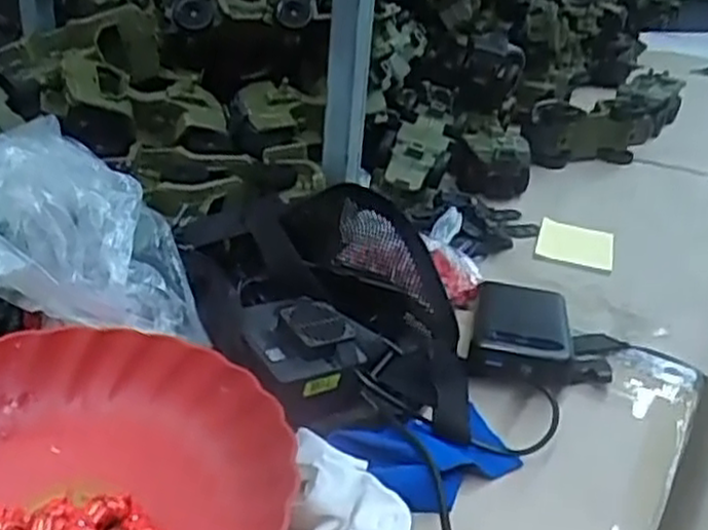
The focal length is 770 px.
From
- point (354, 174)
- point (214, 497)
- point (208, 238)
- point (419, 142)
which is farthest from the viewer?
point (419, 142)

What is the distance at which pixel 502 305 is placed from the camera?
69.2 centimetres

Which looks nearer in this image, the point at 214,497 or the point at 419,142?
the point at 214,497

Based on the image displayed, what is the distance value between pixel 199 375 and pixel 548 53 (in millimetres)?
1060

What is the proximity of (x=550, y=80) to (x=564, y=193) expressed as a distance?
16.79 inches

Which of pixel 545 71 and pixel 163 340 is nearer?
pixel 163 340

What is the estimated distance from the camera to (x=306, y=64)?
0.954 meters

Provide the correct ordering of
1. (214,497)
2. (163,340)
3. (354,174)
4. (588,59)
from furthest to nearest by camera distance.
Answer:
(588,59)
(354,174)
(163,340)
(214,497)

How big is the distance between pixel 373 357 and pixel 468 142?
52.7cm

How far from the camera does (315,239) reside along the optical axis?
71.7cm

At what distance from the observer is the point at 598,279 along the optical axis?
0.803 m

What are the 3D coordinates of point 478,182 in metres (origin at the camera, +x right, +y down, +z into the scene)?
(0.156, -0.104, 0.993)

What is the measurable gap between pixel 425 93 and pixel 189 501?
0.871 metres

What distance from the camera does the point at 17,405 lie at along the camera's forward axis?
48.1 cm

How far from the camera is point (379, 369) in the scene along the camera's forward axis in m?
0.547

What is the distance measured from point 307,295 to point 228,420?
12.7cm

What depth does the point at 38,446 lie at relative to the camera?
0.471m

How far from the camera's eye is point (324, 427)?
1.624 ft

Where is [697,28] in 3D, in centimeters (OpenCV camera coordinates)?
(94.4, -65.3, 223.1)

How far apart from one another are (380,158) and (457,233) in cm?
17.7

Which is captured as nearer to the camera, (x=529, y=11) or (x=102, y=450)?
(x=102, y=450)

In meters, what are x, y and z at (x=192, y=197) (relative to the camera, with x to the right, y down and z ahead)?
(-0.146, -0.061, 0.690)

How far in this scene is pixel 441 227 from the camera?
0.784 m
